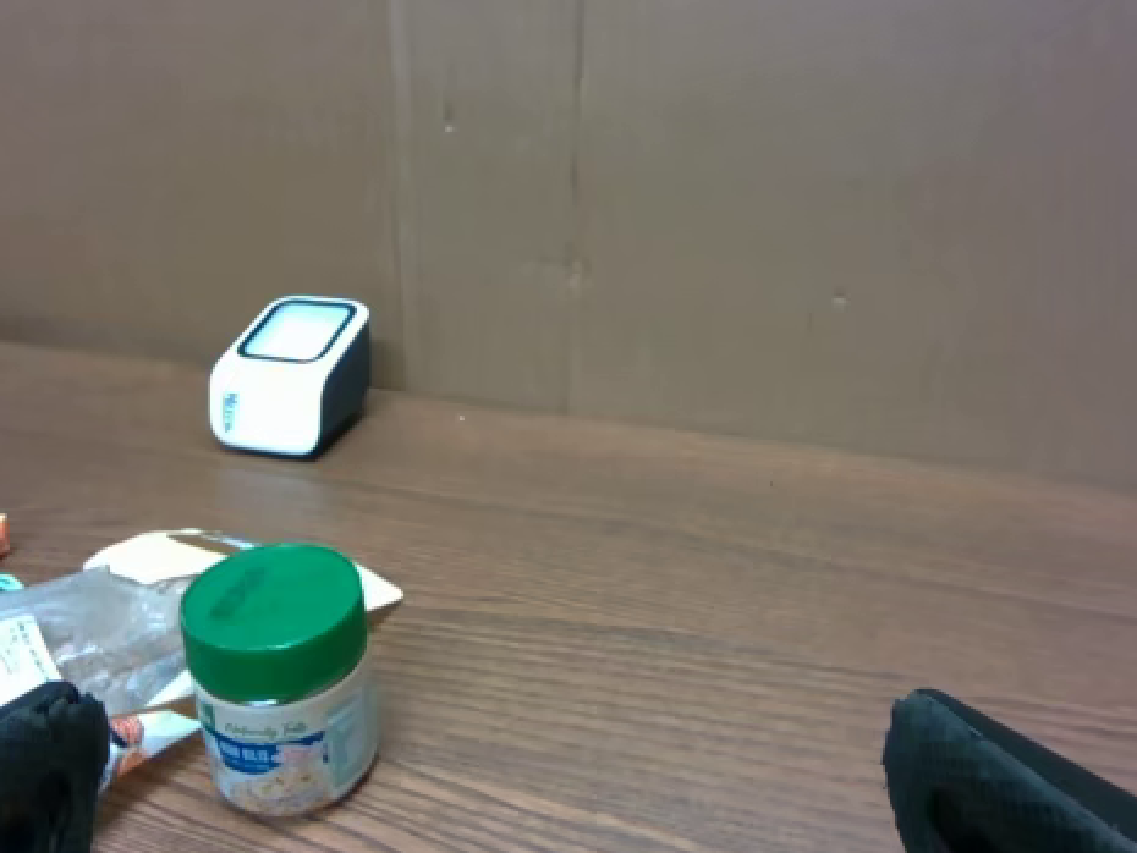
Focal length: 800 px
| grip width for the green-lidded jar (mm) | 60 |
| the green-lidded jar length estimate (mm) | 100 |
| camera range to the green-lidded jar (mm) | 285 |
